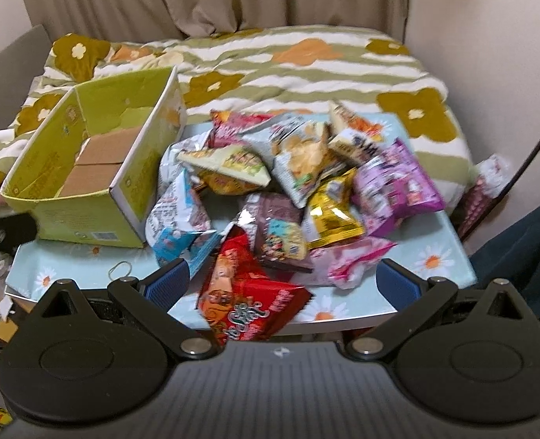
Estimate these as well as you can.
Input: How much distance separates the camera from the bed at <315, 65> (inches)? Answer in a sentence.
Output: Relative to the camera, the bed at <315, 65> sits at a depth of 38.0 inches.
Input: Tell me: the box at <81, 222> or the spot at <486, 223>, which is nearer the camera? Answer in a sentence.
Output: Of the box at <81, 222> and the spot at <486, 223>, the one in front from the camera's view is the box at <81, 222>.
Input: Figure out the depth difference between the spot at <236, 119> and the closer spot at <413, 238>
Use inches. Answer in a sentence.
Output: The front-to-back separation from the spot at <413, 238> back to the spot at <236, 119> is 3.6 inches.
